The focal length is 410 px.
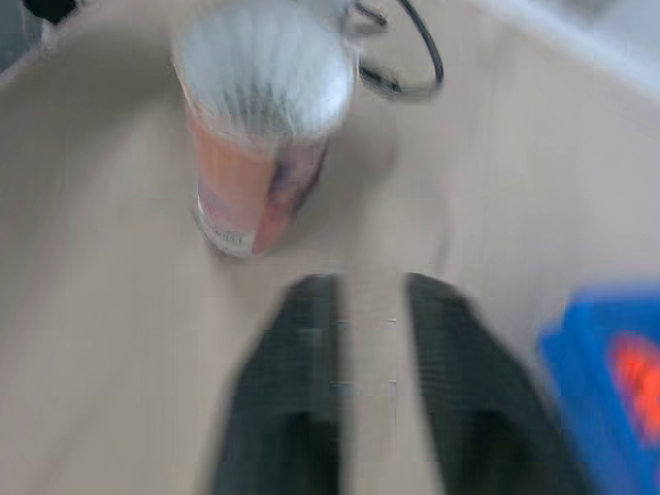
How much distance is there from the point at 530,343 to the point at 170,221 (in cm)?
28.0

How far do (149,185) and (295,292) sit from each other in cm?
23.4

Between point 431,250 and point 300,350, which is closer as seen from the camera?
point 300,350

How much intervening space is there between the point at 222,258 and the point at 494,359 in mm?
221

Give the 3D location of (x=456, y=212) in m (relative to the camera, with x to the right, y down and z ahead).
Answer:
(0.109, -0.032, 0.349)

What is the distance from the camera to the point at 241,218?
0.21 m

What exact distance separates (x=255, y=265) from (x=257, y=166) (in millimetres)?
117

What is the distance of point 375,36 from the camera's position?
0.43 metres

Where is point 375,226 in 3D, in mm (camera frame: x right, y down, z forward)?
(35, -18, 315)

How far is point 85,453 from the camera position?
0.20 meters

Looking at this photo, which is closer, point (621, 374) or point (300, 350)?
point (300, 350)

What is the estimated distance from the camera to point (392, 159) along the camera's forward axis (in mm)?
354

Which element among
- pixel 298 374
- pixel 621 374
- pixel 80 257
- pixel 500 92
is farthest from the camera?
pixel 500 92

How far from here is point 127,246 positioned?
0.820 ft

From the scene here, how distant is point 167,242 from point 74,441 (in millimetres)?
120

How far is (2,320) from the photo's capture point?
21.2 centimetres

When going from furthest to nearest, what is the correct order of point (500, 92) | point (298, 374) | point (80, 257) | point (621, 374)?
point (500, 92)
point (621, 374)
point (80, 257)
point (298, 374)

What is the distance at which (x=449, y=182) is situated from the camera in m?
0.36

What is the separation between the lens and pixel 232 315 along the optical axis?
25.0 centimetres

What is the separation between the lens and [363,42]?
419 mm

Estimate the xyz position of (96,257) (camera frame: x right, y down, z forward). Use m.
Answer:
(-0.142, 0.005, 0.241)

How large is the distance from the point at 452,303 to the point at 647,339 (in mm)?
364

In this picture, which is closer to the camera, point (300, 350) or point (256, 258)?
point (300, 350)
